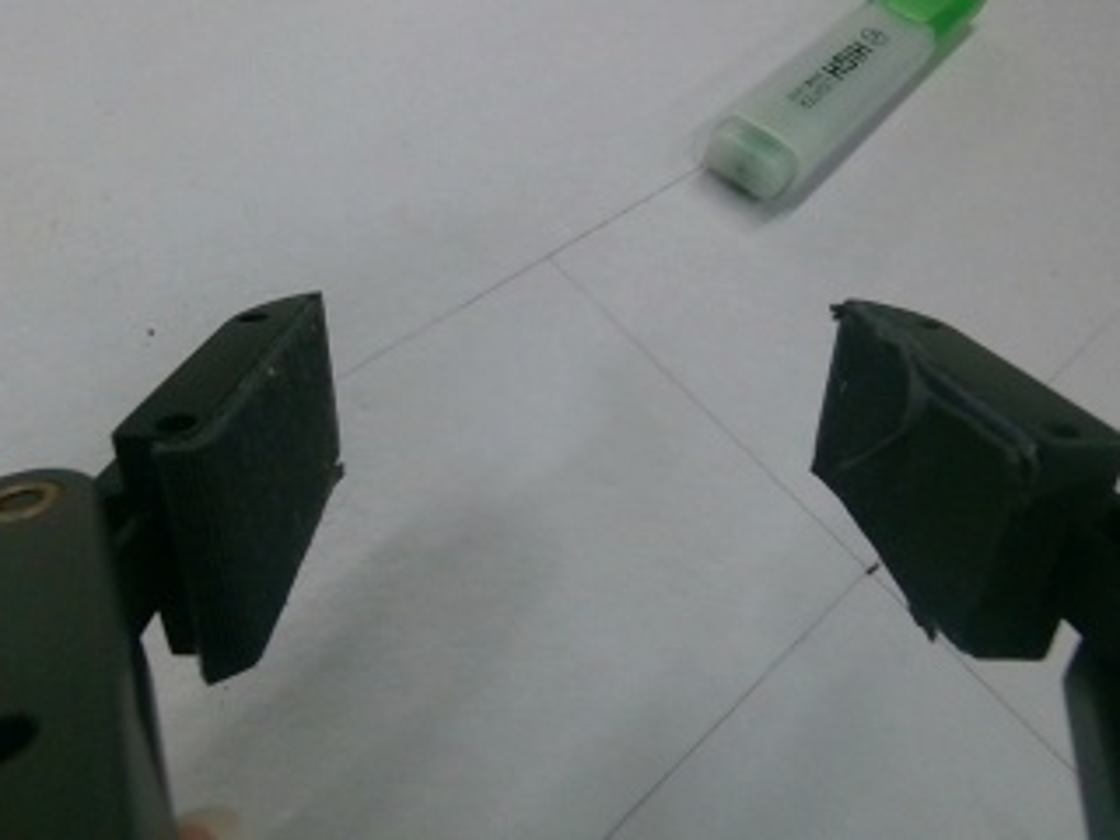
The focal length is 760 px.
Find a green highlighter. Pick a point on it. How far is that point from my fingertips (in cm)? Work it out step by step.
Where the fingertips would meet: at (562, 387), depth ≈ 10.8 cm
Green highlighter: at (792, 120), depth ≈ 17.9 cm
Ahead = object depth - fingertip depth = 17.9 - 10.8 = 7.1 cm
Right of the fingertips ≈ 5.8 cm
Down from the fingertips ≈ -6.6 cm
Distance = √(ahead² + right² + down²) = √(7.1² + 5.8² + (-6.6)²) = 11.3 cm
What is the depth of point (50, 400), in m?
0.143
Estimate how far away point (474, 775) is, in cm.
11.8
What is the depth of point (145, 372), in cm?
14.8
